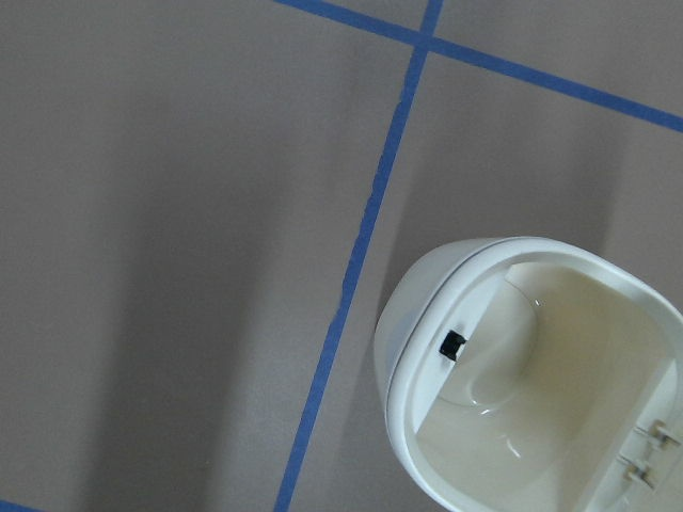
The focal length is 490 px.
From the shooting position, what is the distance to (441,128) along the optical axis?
34.5 centimetres

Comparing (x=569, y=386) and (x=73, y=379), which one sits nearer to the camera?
(x=569, y=386)

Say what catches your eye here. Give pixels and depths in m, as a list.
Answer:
- cream bowl (535, 374): 0.346 m

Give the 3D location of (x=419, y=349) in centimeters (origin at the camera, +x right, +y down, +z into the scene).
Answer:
(3.3, 4.1, 21.4)

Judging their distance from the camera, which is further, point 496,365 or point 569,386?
point 496,365

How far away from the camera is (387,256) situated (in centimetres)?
34.9

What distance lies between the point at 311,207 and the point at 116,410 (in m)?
0.198

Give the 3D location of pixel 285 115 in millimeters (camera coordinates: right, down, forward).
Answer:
(-40, -96, 341)

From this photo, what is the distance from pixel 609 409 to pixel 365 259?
0.173 meters

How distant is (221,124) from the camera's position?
0.339 metres

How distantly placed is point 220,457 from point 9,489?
15.1 centimetres

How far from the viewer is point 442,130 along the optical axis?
0.345 meters

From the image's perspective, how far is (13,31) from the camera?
0.331 meters

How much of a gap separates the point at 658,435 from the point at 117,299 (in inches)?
13.16

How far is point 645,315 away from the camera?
0.787 ft

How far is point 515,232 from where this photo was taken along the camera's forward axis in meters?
0.351

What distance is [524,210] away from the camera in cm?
35.1

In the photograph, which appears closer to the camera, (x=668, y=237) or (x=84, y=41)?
(x=84, y=41)
